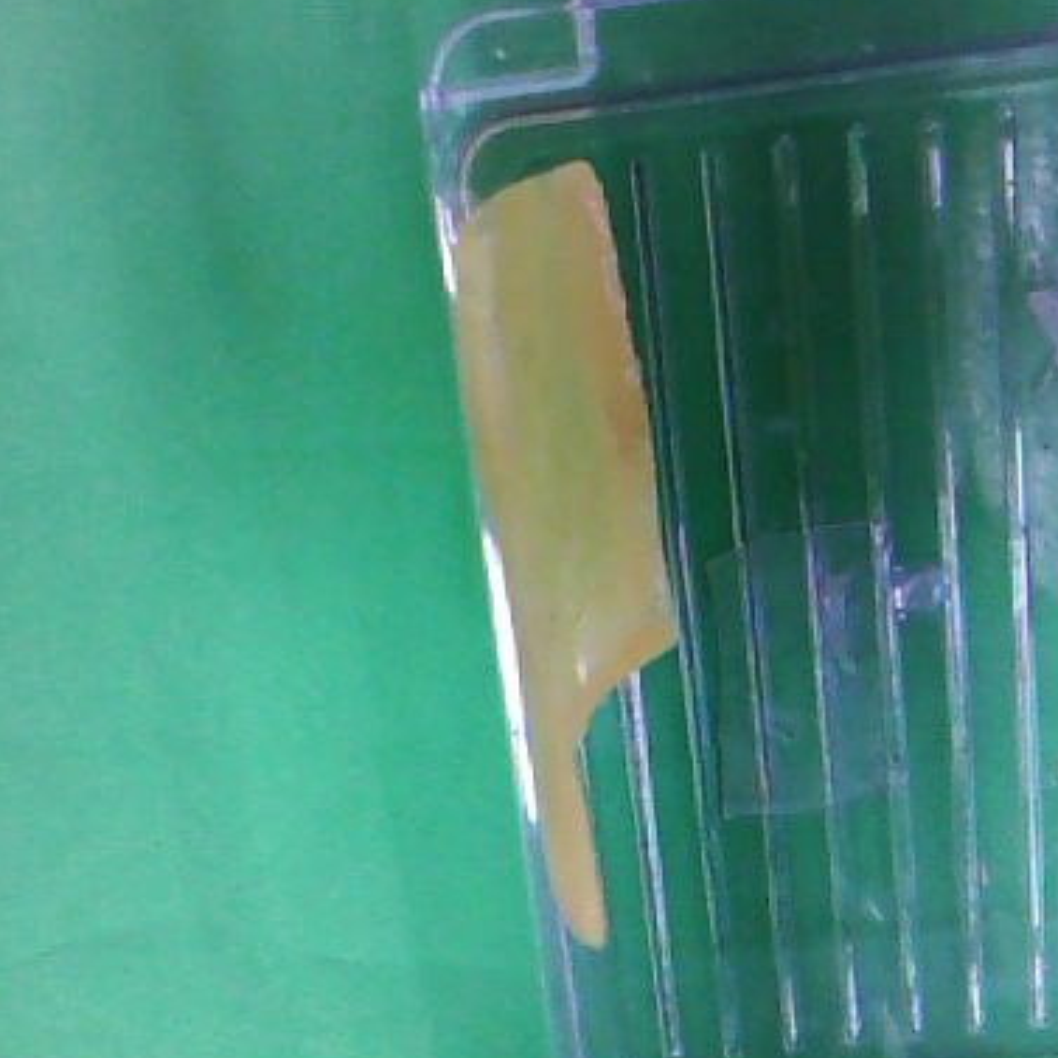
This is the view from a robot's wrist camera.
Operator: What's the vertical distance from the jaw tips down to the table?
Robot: 11.3 cm.
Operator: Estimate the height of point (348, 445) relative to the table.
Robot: 0.0 cm.
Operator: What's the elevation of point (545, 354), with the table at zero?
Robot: 3.2 cm.
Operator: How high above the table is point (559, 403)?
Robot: 2.8 cm.
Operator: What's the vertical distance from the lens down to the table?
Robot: 22.1 cm.
